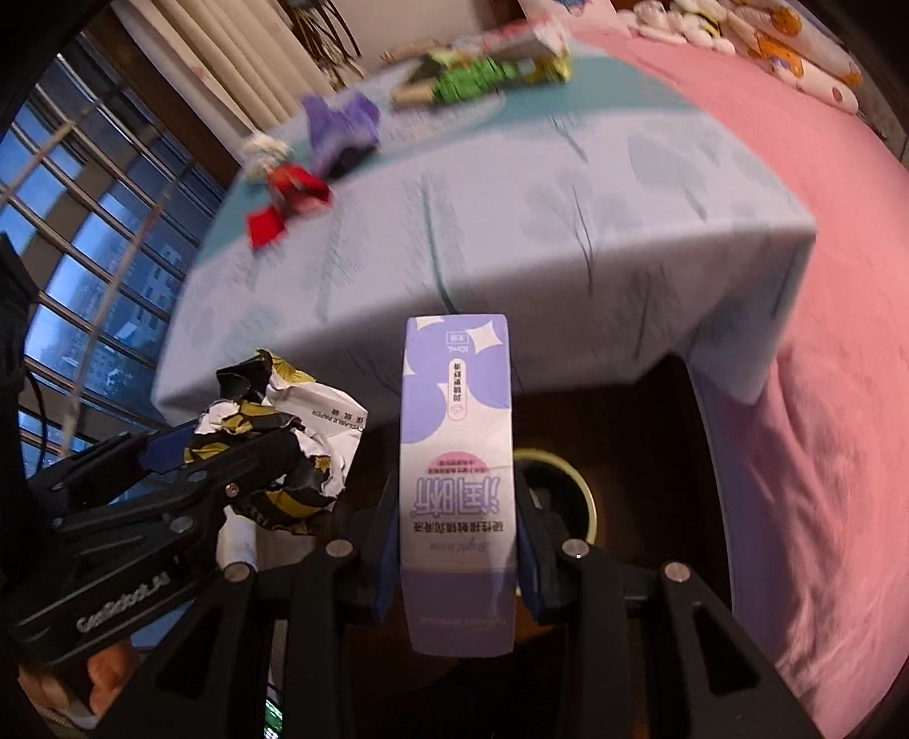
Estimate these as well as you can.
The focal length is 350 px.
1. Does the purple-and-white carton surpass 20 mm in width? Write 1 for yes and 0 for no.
1
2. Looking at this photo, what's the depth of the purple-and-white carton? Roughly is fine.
about 91 mm
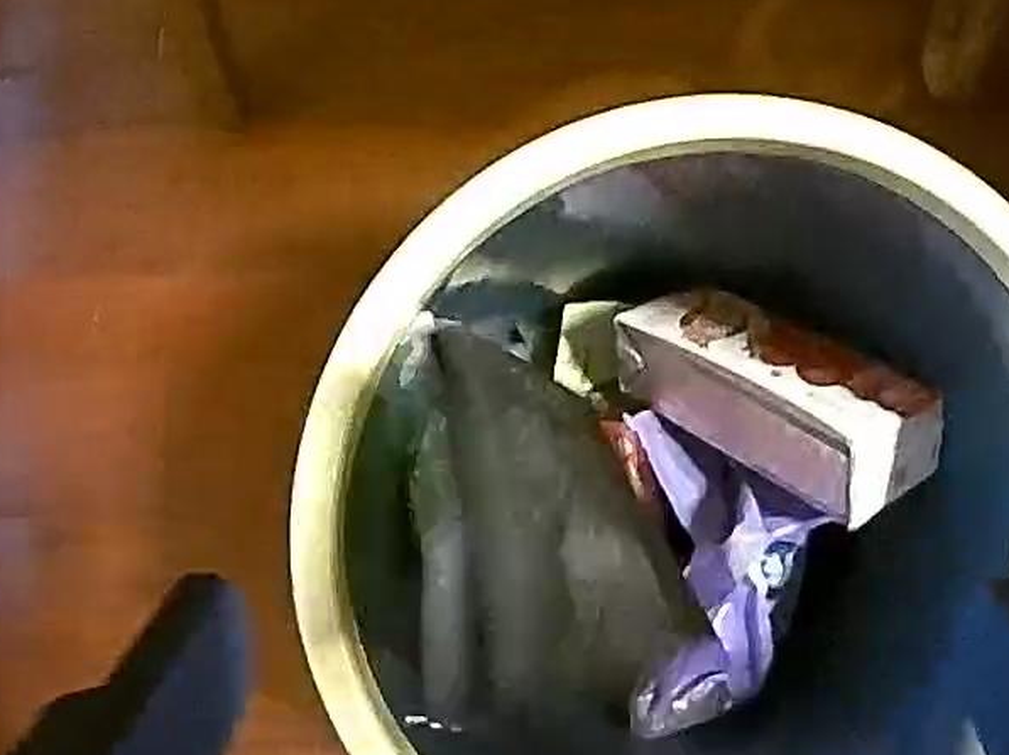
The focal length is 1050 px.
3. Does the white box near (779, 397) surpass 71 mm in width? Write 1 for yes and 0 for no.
0
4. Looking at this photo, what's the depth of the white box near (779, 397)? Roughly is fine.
about 354 mm
